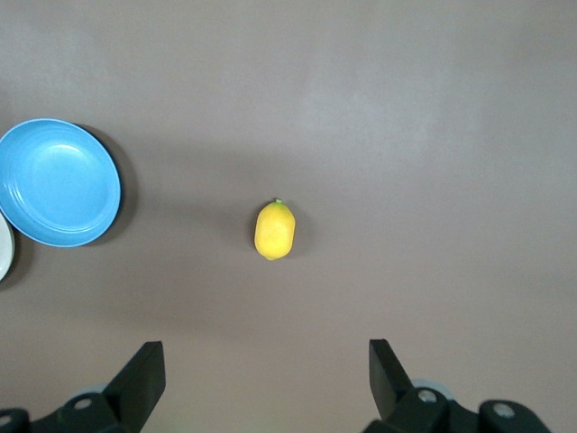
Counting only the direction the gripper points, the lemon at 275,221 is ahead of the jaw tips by 34.8cm.
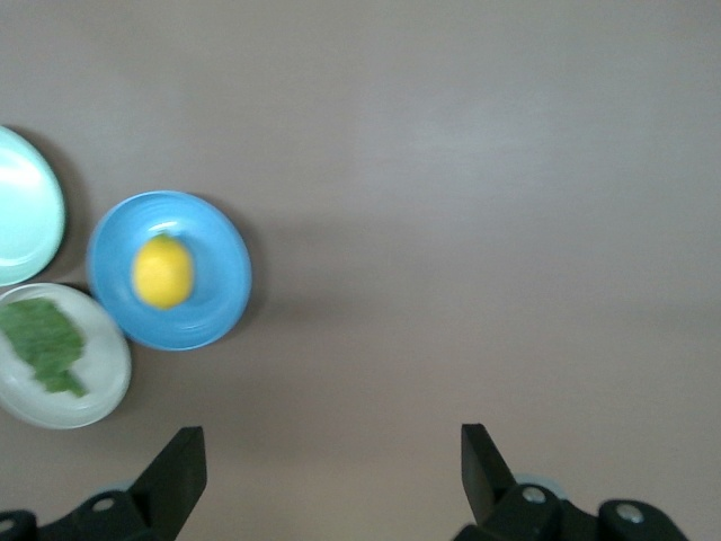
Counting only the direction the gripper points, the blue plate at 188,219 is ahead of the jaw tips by 38.5cm.
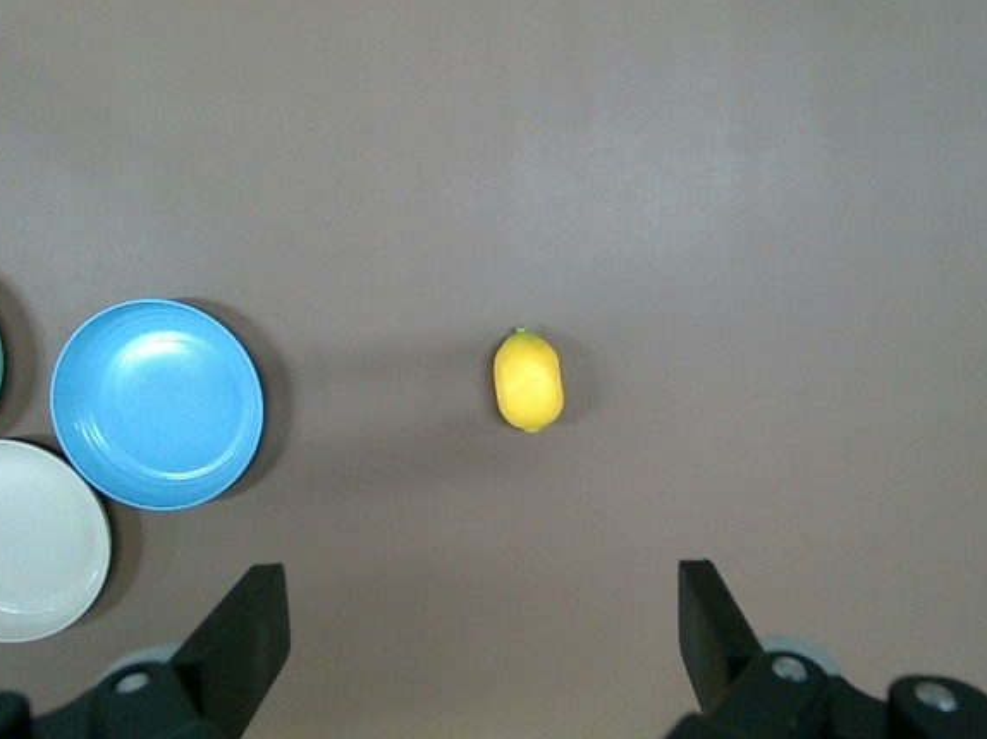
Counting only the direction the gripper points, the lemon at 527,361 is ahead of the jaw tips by 40.4cm.
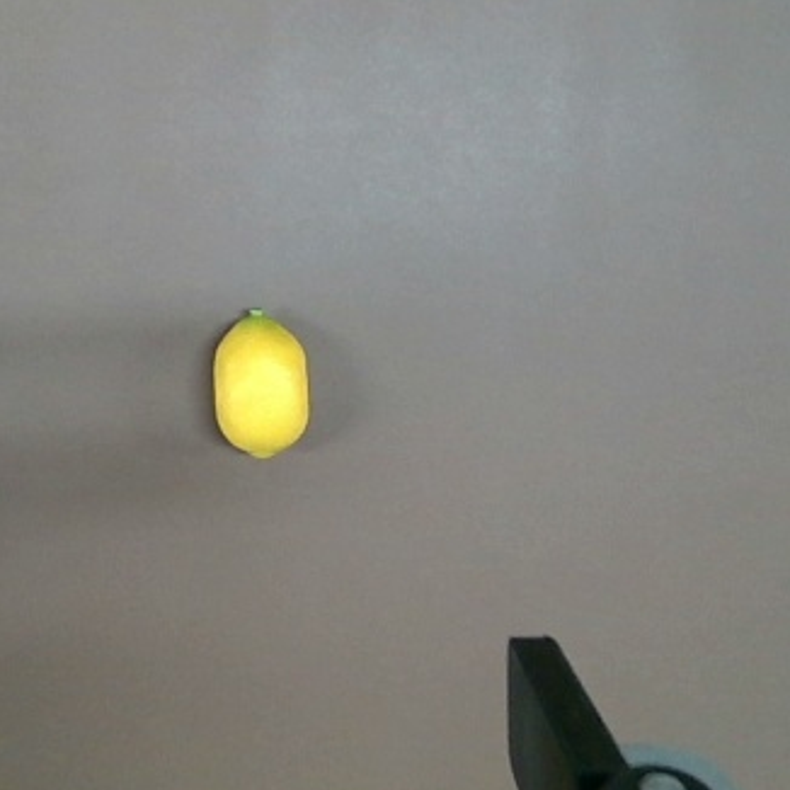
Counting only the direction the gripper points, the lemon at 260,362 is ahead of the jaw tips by 40.5cm.
